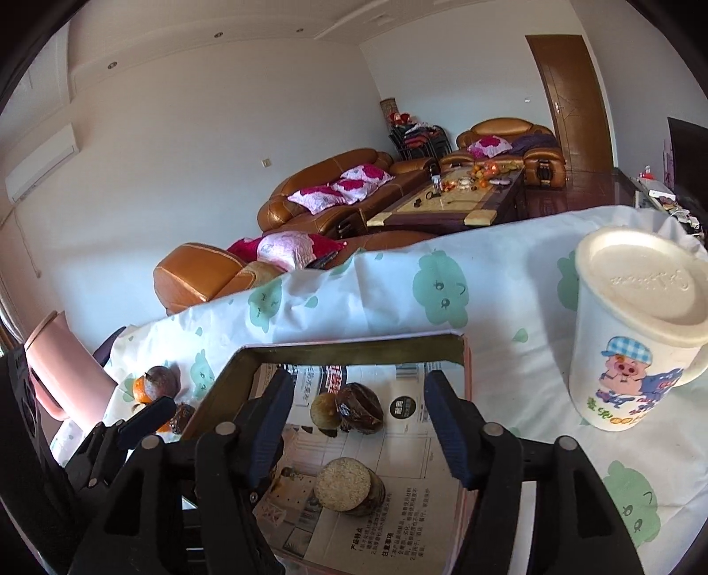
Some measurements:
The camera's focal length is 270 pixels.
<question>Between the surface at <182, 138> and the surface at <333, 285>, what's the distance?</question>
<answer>2.7 m.</answer>
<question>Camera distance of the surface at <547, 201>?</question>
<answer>2.2 m.</answer>
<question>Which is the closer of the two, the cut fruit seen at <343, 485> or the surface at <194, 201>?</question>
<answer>The cut fruit seen at <343, 485>.</answer>
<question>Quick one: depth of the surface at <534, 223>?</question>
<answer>0.2 m.</answer>
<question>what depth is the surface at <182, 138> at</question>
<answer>1.8 m.</answer>
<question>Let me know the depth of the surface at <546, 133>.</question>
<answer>2.2 m.</answer>
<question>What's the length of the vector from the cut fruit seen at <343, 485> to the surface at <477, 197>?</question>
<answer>1.7 m.</answer>
